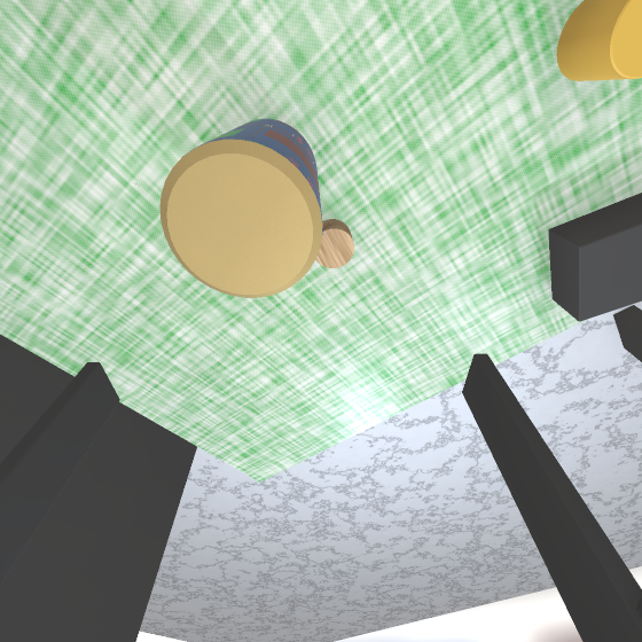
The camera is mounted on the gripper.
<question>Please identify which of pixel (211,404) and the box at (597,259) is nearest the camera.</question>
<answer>Checking pixel (211,404) against the box at (597,259), the one with less depth is the box at (597,259).</answer>
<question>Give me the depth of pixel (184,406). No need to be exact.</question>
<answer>The camera is separated from pixel (184,406) by 0.37 meters.</answer>
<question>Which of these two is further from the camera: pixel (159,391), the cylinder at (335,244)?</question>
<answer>Of the two, pixel (159,391) and the cylinder at (335,244), the farther is pixel (159,391).</answer>
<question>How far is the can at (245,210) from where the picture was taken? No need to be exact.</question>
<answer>In camera coordinates, the can at (245,210) has a depth of 0.13 meters.</answer>
